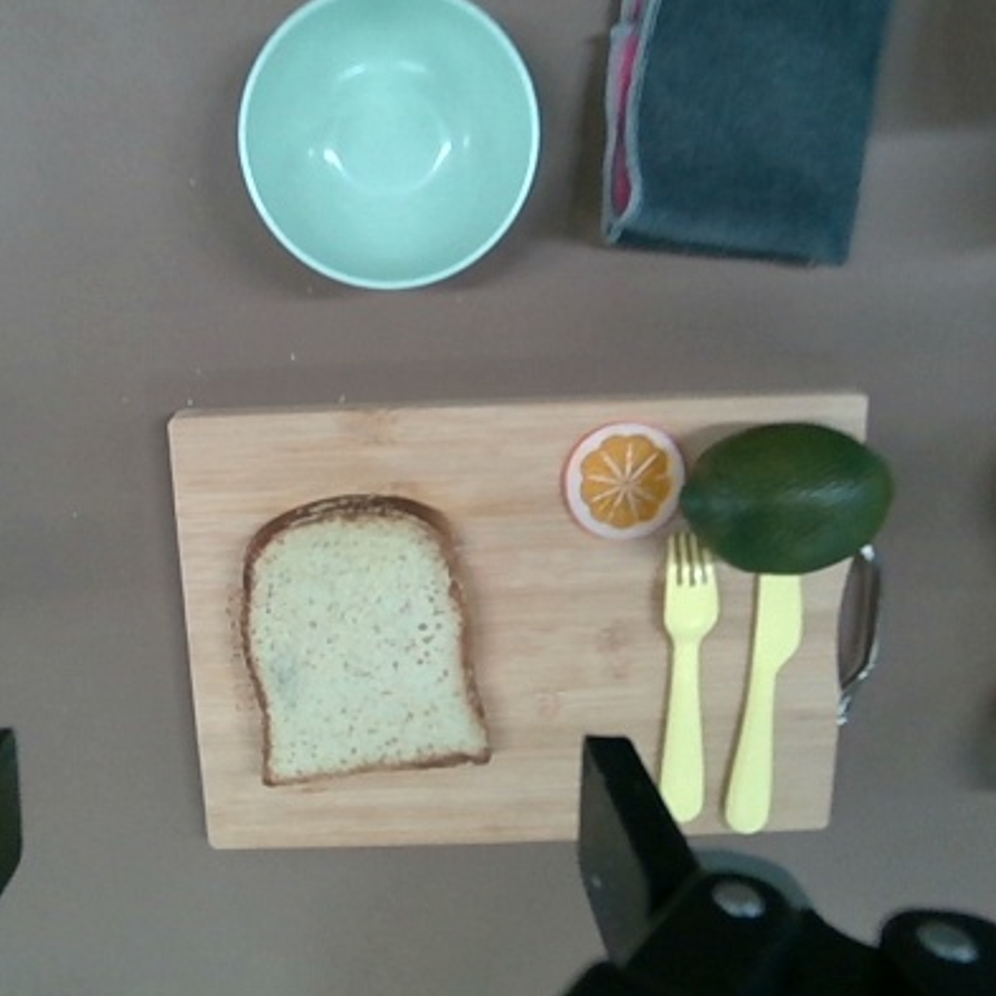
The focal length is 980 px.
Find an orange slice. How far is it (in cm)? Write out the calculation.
Pixel: (624, 475)
Endpoints: (623, 424), (623, 538)
Apparent size = 538 − 424 = 114 px
Physical size ≈ 5.6 cm
Depth = focal length × physical size ÷ apparent size = 980 × 5.6 ÷ 114 = 48.1 cm
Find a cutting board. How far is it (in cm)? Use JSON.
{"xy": [561, 596], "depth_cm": 48.4}
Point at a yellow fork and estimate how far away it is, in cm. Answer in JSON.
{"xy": [690, 579], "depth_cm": 47.1}
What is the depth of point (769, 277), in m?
0.46
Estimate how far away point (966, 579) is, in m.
0.49
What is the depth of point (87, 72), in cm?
43.9
